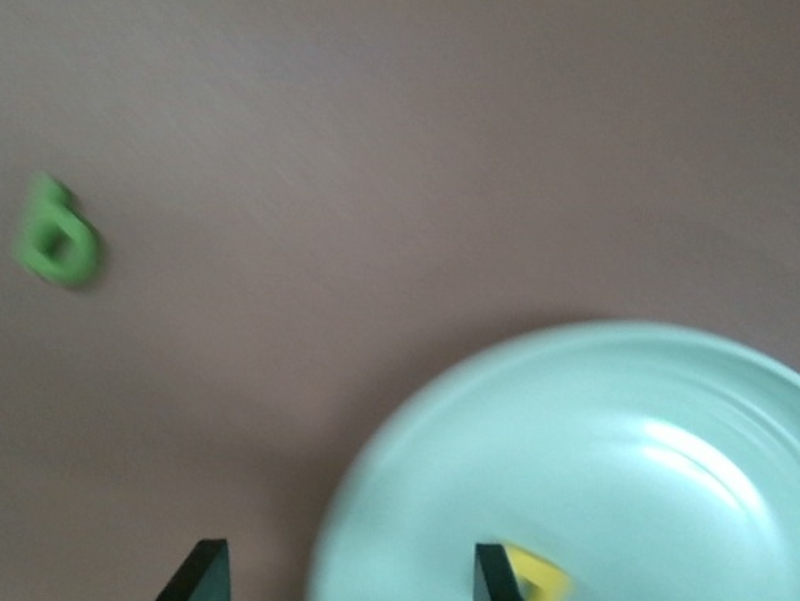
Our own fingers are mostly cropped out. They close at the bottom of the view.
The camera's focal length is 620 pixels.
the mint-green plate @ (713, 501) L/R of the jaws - Right
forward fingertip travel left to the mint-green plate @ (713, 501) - 46 millimeters
